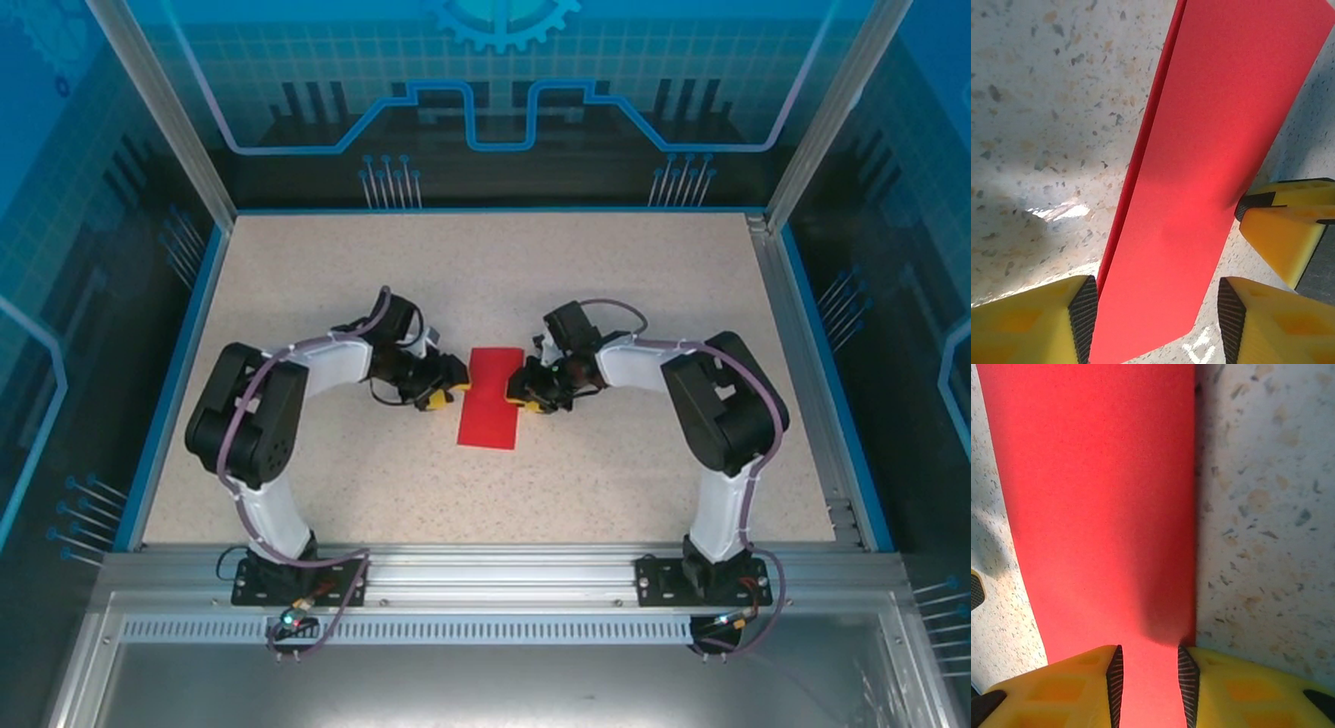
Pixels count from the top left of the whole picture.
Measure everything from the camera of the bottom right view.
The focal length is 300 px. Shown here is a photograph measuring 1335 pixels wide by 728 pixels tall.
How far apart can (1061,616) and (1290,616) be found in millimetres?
106

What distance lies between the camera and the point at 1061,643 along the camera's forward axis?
0.150 metres

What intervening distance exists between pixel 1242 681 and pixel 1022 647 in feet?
0.578

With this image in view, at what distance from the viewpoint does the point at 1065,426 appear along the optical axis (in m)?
0.090

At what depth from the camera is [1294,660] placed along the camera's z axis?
0.223 ft

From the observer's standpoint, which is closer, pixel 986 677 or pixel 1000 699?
pixel 1000 699

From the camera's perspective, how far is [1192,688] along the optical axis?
0.251 feet

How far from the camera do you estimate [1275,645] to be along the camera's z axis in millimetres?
70

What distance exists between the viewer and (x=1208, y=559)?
73 millimetres

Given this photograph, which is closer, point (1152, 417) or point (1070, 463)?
point (1152, 417)

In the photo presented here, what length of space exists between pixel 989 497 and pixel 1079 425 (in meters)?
0.084

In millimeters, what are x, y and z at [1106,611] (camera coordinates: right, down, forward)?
(-18, 25, 111)

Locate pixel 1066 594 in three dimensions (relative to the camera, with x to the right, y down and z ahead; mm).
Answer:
(-37, 21, 128)

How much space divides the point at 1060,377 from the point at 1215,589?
73mm

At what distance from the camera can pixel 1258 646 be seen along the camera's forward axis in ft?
0.240

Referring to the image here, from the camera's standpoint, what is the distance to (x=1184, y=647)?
0.086 meters

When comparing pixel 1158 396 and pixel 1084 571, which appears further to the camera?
pixel 1084 571
